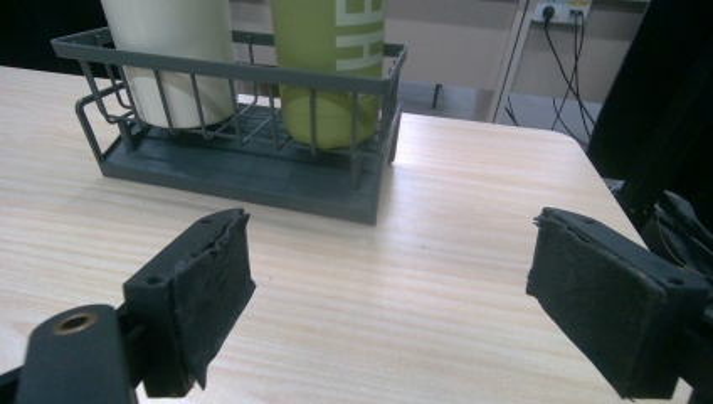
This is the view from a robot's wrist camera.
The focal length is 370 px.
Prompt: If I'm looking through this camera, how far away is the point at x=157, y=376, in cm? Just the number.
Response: 6.8

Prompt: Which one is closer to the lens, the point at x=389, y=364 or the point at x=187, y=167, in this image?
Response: point at x=389, y=364

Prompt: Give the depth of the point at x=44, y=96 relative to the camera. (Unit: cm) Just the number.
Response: 42.4

